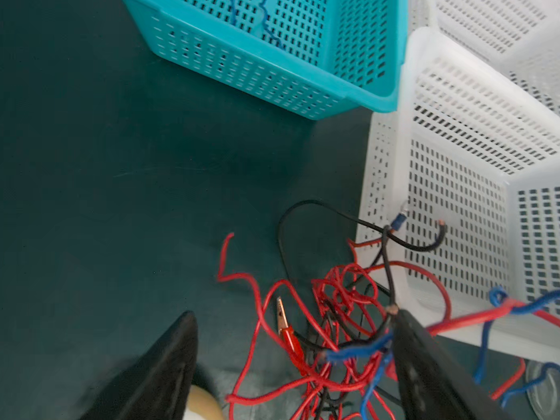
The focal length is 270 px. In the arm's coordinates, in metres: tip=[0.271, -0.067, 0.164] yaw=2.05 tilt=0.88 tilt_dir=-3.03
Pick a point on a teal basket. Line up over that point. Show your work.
Teal basket: at (315, 3)
Going straight down, the gripper lands at: (216, 300)
Offset right in the image ~ 0.105 m
Offset up in the image ~ 0.354 m
Image right, in the arm's axes = (cos(yaw), sin(yaw)) = (cos(2.05), sin(2.05)) = (-0.461, 0.887)
Image up, in the arm's axes = (-sin(yaw), cos(yaw)) = (-0.887, -0.461)
Move = offset right * image right + offset up * image up = 0.105 * (-0.461, 0.887) + 0.354 * (-0.887, -0.461) = (-0.362, -0.070) m
Target = tip + move = (0.271, -0.067) + (-0.362, -0.070) = (-0.091, -0.137) m
Length of the move = sqrt((-0.362)**2 + (-0.070)**2) = 0.369 m
Lined up to begin with (within 0.02 m)? 0.369 >= 0.02, so no
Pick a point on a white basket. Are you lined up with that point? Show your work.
White basket: at (488, 165)
Going straight down, the gripper lands at: (216, 300)
Offset right in the image ~ 0.388 m
Offset up in the image ~ 0.163 m
Image right, in the arm's axes = (cos(yaw), sin(yaw)) = (cos(2.05), sin(2.05)) = (-0.461, 0.887)
Image up, in the arm's axes = (-sin(yaw), cos(yaw)) = (-0.887, -0.461)
Move = offset right * image right + offset up * image up = 0.388 * (-0.461, 0.887) + 0.163 * (-0.887, -0.461) = (-0.323, 0.269) m
Target = tip + move = (0.271, -0.067) + (-0.323, 0.269) = (-0.052, 0.202) m
Length of the move = sqrt((-0.323)**2 + 0.269**2) = 0.420 m
Lined up (within 0.02 m)? 0.420 >= 0.02, so no
